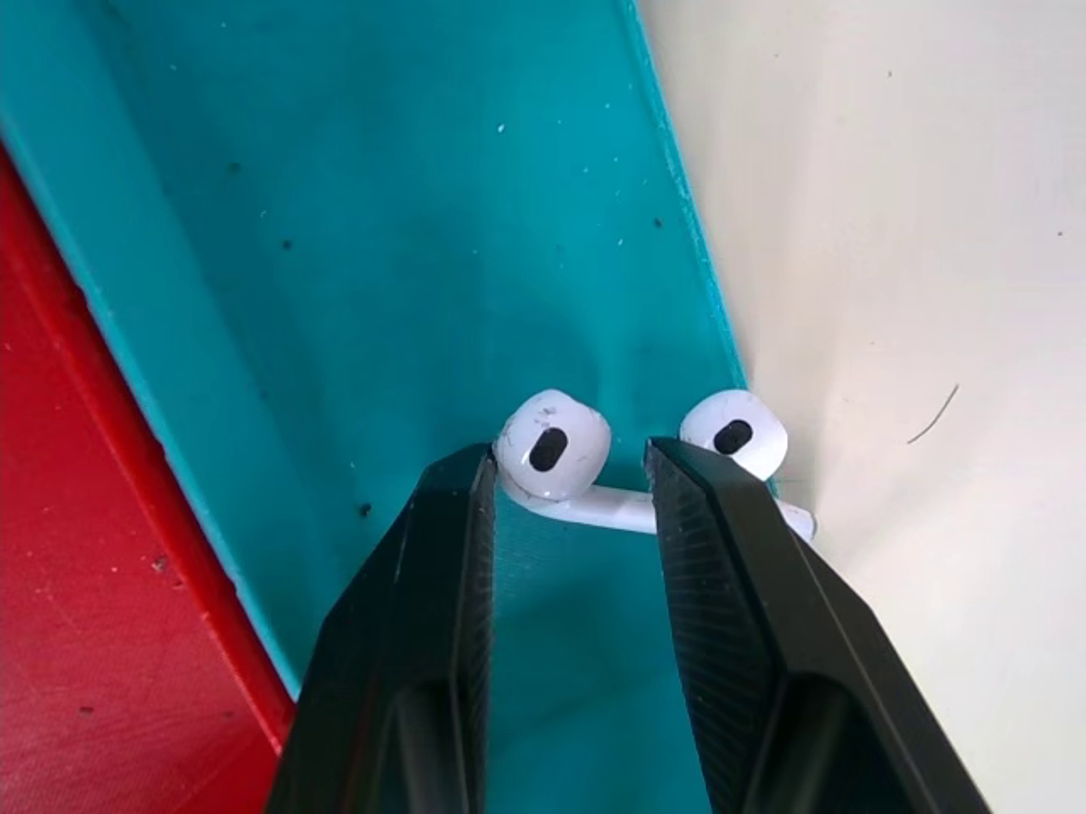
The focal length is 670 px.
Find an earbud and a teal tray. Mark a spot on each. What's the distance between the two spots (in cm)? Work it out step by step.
Earbud: pixel (554, 446), depth ≈ 9.5 cm
Teal tray: pixel (340, 255), depth ≈ 10.2 cm
Offset in the image plane ≈ 4.4 cm
Depth offset = 10.2 − 9.5 = 0.7 cm
Total distance = √(offset in the image plane² + depth offset²) = √(4.4² + 0.7²) = 4.5 cm
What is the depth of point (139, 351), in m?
0.070
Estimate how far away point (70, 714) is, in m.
0.097
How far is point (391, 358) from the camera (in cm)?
10.6
